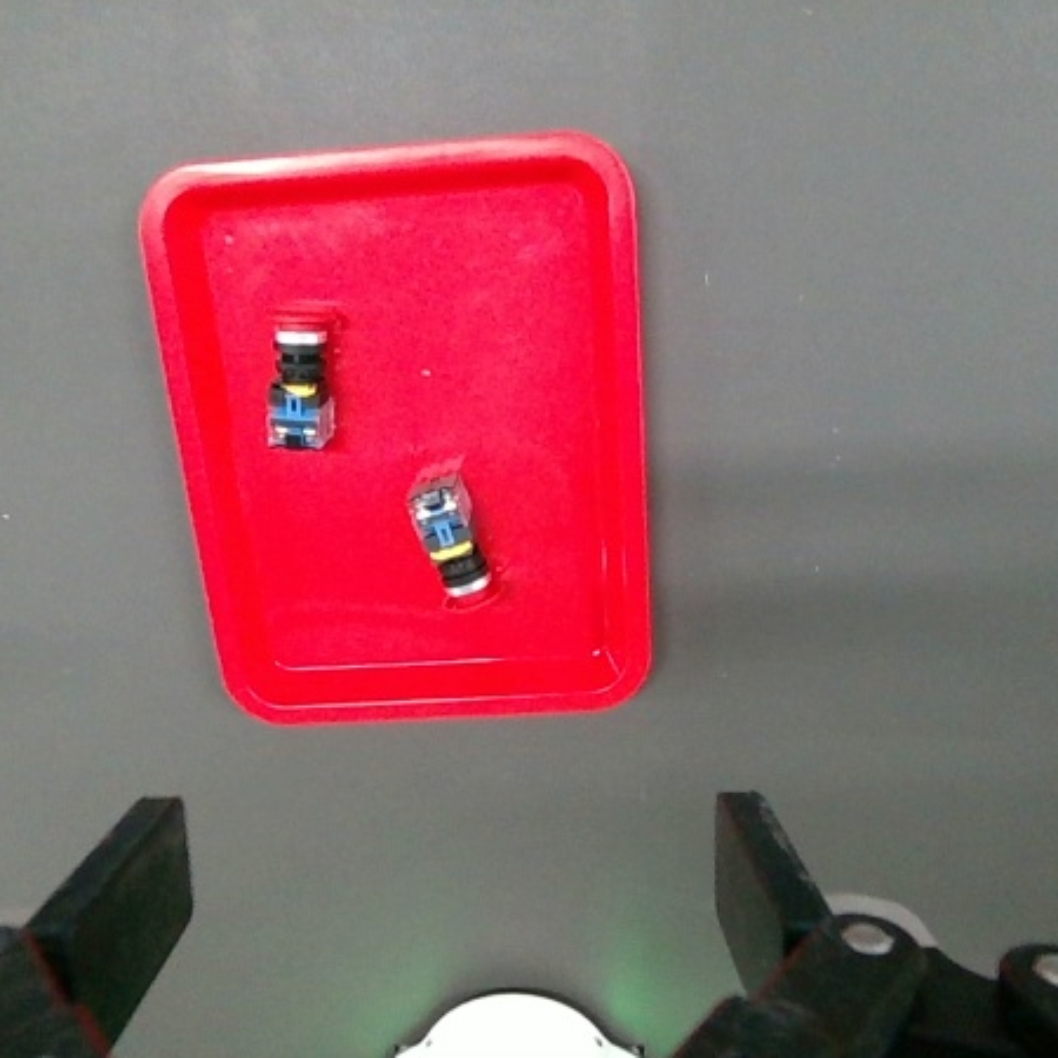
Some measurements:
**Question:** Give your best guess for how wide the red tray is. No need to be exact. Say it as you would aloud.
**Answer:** Two hundred sixty-six millimetres

